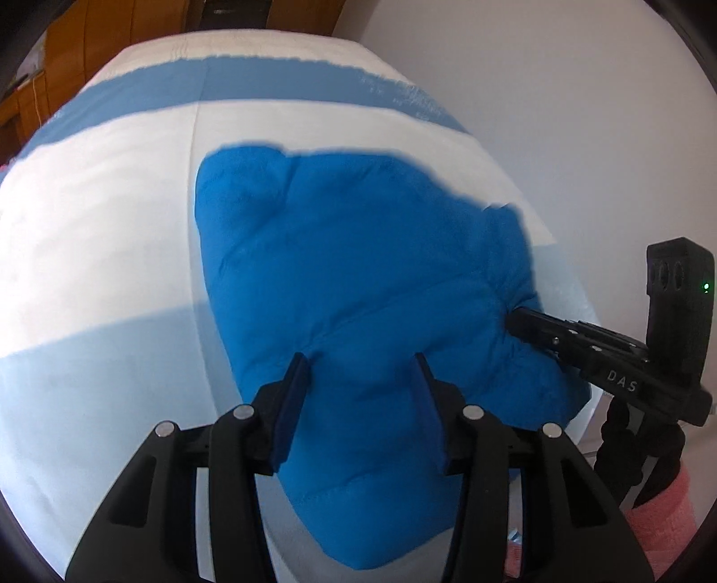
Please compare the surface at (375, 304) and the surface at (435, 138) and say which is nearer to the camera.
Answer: The surface at (375, 304).
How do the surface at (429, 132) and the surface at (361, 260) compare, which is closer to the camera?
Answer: The surface at (361, 260).
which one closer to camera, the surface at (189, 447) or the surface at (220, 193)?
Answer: The surface at (189, 447).
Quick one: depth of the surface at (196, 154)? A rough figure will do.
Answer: 24 centimetres.
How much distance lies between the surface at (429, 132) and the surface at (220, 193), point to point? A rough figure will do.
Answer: 44 centimetres.
